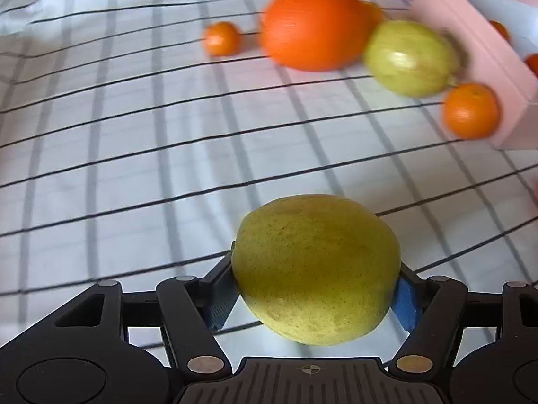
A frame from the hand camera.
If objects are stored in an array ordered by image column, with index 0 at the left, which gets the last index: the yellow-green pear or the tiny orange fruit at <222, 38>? the yellow-green pear
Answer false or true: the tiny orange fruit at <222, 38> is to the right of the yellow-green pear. false
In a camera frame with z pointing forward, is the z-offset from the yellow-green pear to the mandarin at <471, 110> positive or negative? positive
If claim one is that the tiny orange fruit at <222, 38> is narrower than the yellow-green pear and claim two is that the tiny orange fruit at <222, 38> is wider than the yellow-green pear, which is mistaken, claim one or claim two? claim two
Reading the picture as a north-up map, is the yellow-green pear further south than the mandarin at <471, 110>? yes
